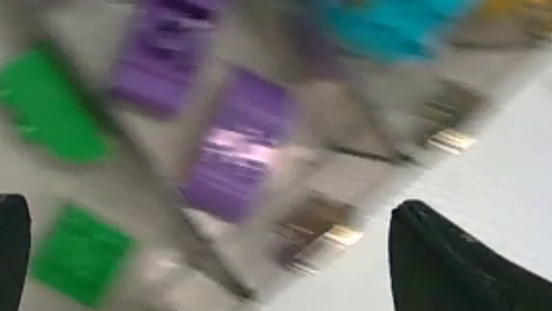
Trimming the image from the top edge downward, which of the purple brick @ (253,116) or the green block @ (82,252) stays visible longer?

the green block

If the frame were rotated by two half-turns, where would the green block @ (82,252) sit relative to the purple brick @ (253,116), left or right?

left

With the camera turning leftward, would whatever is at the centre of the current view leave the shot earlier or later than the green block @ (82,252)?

earlier

